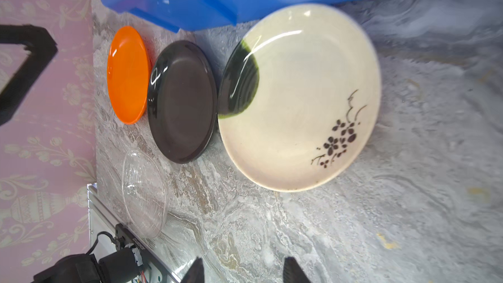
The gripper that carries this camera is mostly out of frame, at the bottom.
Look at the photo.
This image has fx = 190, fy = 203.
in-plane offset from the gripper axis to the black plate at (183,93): left by 0.084 meters, then up by 0.052 meters
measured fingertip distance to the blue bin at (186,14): 0.226 meters
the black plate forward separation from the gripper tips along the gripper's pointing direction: 0.211 meters
